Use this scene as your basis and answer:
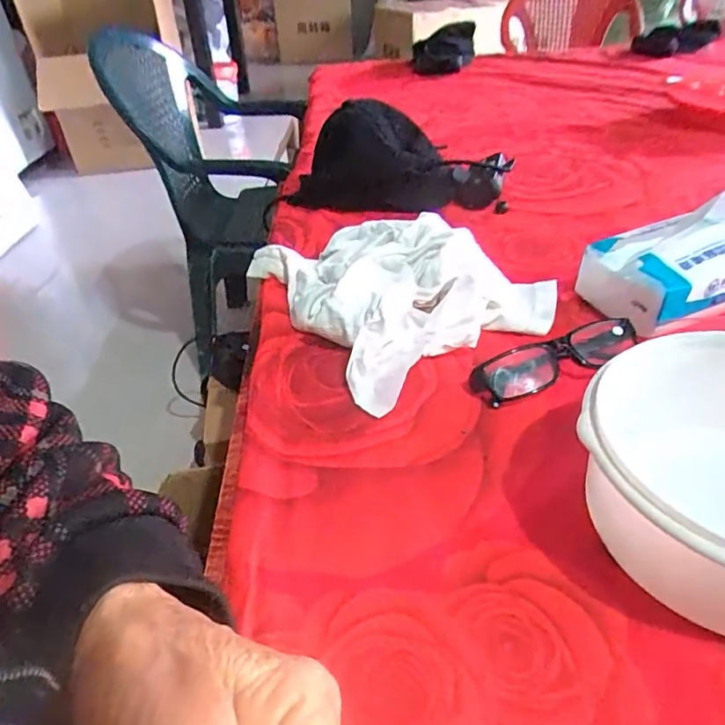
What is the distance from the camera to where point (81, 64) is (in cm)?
213.6

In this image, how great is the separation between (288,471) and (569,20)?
254.8cm

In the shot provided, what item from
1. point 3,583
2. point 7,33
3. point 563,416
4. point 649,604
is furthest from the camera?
point 7,33

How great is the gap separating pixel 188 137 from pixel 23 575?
1102mm

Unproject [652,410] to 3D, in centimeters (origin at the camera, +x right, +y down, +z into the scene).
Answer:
(18.5, 3.1, 34.4)

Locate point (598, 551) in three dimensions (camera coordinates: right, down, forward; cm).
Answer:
(13.0, 10.4, 29.7)

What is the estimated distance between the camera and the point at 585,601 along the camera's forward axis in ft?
0.91

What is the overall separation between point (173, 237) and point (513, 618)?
2721mm

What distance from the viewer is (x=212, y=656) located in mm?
162

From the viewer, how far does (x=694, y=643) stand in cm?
25.6

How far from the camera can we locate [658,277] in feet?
1.42

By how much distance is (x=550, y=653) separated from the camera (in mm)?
261

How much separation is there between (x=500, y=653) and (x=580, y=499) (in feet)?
0.34

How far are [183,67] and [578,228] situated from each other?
947 mm

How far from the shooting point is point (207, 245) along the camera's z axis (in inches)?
41.44

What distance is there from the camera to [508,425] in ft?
1.25

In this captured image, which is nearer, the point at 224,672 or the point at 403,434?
the point at 224,672

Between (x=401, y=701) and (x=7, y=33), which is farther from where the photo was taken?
(x=7, y=33)

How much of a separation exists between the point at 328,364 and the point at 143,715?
1.003 feet

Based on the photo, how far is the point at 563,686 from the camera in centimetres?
24.9

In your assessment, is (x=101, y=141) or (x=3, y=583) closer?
(x=3, y=583)

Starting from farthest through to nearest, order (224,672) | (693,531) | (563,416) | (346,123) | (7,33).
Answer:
(7,33), (346,123), (563,416), (693,531), (224,672)

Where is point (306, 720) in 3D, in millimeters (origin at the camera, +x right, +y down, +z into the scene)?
(-16, 103, 155)
